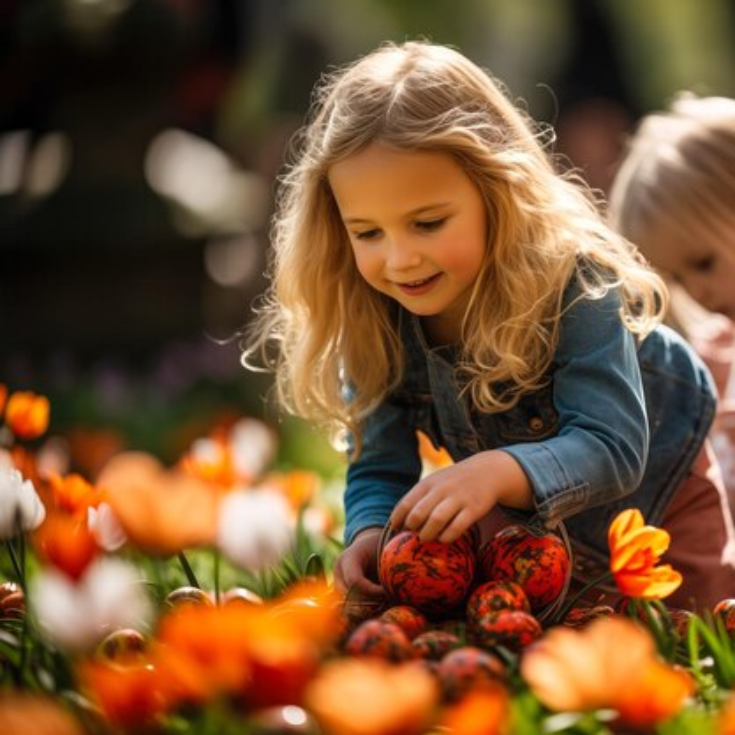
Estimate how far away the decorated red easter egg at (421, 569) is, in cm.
226.8
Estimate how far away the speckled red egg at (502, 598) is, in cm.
224.2
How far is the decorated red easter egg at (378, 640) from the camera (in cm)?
214.5
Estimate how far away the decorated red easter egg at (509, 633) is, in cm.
219.6
